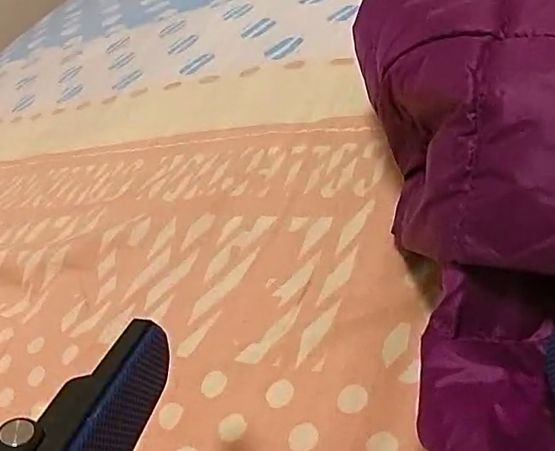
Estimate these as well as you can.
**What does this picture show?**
A dark gripper finger is in front of a patterned peach, cream and blue fabric, with a shiny purple quilted item on the right.

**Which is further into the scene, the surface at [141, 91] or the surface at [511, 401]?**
The surface at [141, 91].

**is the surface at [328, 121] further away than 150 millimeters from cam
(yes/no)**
Yes.

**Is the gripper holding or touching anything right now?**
No, the gripper doesn't appear to be holding anything.

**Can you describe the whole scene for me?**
The view looks across a printed cloth, probably bedding, with peach, cream, white and blue areas covered in dots and striped shapes. A puffy purple quilted item, which looks like a jacket, fills the right side. A black and dark blue gripper finger reaches in from the lower left.

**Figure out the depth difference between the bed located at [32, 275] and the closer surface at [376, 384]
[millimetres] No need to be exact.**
98 millimeters.

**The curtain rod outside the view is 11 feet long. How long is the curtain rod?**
11 feet

